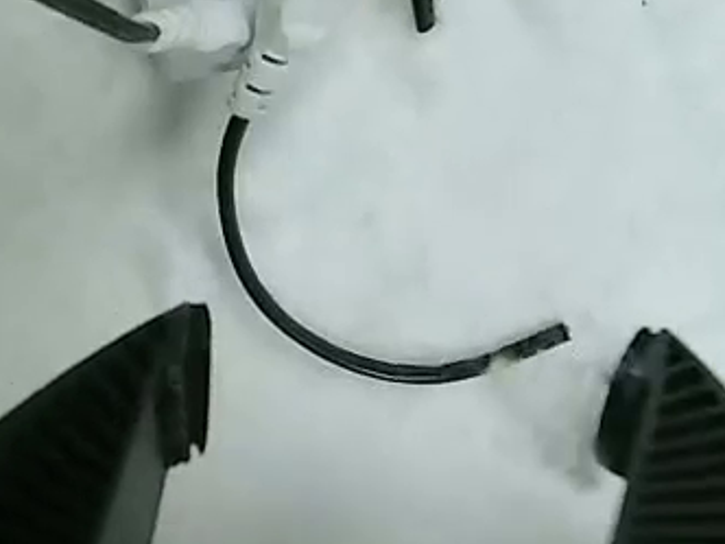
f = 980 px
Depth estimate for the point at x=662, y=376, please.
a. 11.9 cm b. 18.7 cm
a. 11.9 cm

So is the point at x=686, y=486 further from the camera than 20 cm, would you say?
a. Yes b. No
b. No

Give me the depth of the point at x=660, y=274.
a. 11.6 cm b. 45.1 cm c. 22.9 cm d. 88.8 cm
c. 22.9 cm

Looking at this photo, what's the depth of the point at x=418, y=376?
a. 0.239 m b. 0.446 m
a. 0.239 m

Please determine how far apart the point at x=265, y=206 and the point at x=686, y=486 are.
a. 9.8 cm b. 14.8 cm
b. 14.8 cm

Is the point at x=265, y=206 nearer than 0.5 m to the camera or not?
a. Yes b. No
a. Yes

